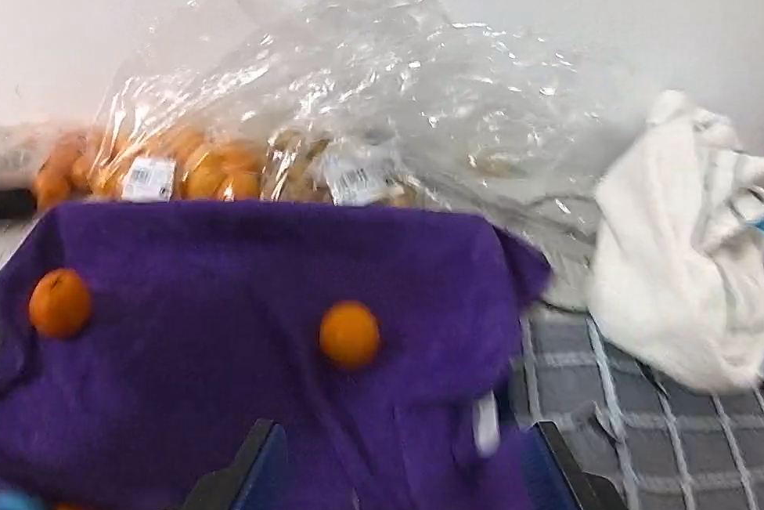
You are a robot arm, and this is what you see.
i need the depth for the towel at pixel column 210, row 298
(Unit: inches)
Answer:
11.3
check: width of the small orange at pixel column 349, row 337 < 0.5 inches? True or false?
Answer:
false
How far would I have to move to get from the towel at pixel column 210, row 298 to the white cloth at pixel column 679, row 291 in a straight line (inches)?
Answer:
10.9
